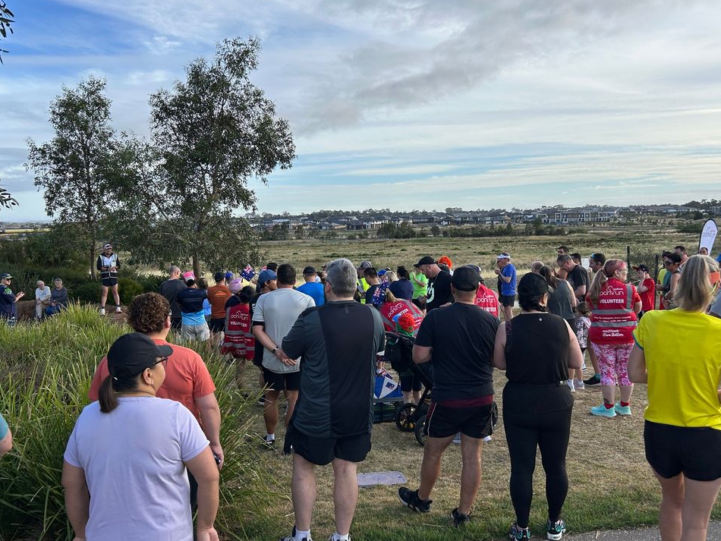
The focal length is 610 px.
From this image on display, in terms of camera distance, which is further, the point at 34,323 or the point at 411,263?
the point at 411,263

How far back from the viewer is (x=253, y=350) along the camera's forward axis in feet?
25.3

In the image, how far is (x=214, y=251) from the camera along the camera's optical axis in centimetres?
1505

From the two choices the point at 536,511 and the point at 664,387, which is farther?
the point at 536,511

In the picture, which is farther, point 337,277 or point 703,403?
point 337,277

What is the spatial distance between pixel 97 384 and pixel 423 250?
6017 cm

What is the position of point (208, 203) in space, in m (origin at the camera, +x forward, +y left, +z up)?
(15.28, 3.82, 1.67)

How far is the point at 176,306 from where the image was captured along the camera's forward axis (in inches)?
427

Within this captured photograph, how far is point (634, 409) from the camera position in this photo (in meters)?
7.81

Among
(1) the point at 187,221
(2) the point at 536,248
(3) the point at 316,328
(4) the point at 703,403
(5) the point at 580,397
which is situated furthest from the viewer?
(2) the point at 536,248

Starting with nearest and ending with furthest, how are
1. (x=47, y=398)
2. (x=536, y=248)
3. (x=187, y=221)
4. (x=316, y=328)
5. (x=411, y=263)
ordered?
1. (x=316, y=328)
2. (x=47, y=398)
3. (x=187, y=221)
4. (x=411, y=263)
5. (x=536, y=248)

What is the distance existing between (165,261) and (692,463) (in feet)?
43.9

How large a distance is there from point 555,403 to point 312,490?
5.62 ft

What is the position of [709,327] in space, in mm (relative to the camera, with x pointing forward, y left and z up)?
(3377, -1928, -314)

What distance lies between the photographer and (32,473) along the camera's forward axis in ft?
13.0

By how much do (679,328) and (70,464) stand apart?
316cm

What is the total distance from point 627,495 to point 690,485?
70.0 inches

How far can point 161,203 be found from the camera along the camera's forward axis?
1551 cm

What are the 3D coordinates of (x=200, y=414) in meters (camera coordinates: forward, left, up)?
(3.67, 0.97, -0.87)

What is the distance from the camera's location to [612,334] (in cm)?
749

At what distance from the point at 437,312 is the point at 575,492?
2.06m

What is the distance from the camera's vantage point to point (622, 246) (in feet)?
182

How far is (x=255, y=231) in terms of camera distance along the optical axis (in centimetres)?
1607
